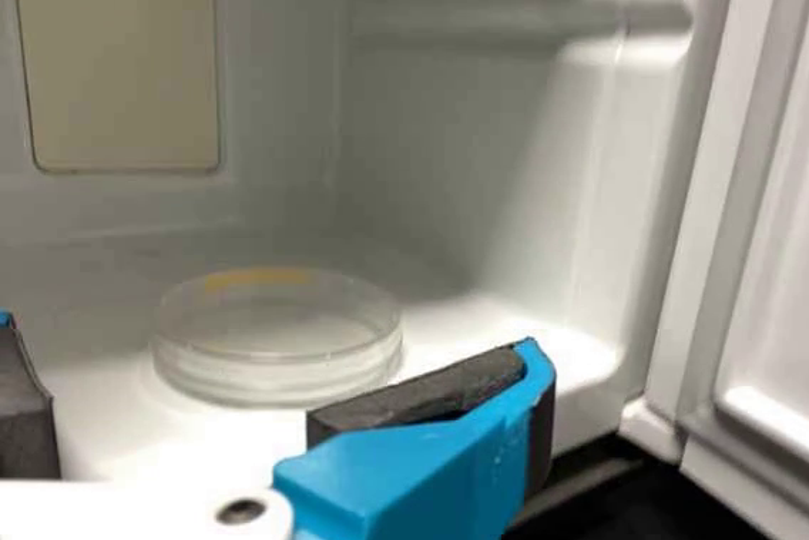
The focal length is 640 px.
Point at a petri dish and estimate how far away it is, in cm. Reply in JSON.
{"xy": [278, 329], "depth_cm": 27.9}
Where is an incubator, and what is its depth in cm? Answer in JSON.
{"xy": [484, 114], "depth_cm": 33.0}
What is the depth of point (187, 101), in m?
0.392
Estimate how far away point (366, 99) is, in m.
0.421
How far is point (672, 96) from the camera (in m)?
0.245
